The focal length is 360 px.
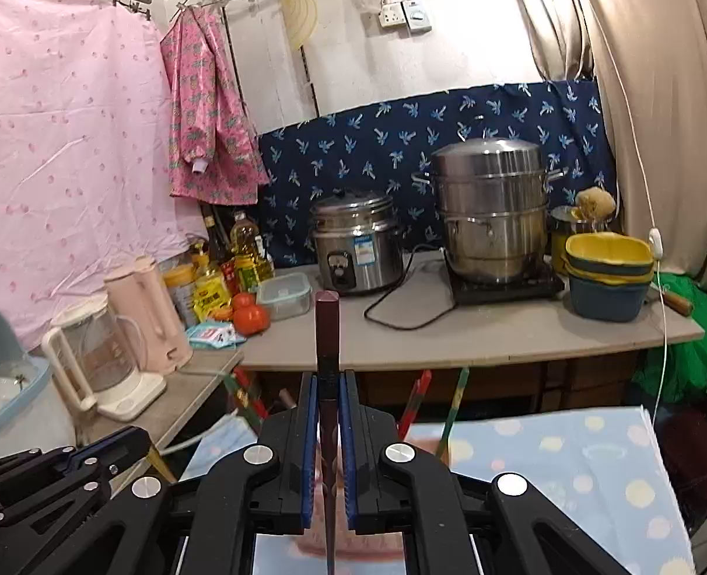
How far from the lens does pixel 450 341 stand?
28.14 inches

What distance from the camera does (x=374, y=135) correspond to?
3.549ft

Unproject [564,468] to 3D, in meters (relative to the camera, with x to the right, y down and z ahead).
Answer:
(0.293, 0.243, 0.387)

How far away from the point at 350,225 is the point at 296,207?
40.1 centimetres

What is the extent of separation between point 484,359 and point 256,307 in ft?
1.827

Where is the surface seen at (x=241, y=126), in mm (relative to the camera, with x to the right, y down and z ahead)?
(-356, -524, 1054)

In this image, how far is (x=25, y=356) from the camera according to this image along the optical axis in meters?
0.443

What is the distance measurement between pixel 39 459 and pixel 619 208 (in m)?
1.280

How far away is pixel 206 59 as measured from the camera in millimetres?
951

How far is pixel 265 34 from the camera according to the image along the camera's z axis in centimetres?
109.7

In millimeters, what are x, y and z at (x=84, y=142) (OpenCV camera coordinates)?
(-723, -404, 722)

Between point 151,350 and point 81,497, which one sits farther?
point 151,350

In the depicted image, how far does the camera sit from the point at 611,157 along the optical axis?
0.832 m

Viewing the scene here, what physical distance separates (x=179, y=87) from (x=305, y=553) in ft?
4.144

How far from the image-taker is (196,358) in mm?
765

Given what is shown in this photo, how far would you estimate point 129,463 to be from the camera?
0.149 meters

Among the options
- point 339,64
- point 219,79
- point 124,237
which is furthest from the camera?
point 339,64

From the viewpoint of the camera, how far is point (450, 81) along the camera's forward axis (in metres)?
1.060

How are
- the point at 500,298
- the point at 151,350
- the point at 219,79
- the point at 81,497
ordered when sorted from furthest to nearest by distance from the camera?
the point at 219,79 > the point at 500,298 > the point at 151,350 > the point at 81,497

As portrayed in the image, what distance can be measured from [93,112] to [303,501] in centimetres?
112.8

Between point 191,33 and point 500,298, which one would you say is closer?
point 500,298

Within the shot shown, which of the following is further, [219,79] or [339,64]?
[339,64]

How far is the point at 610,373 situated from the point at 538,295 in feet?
0.923
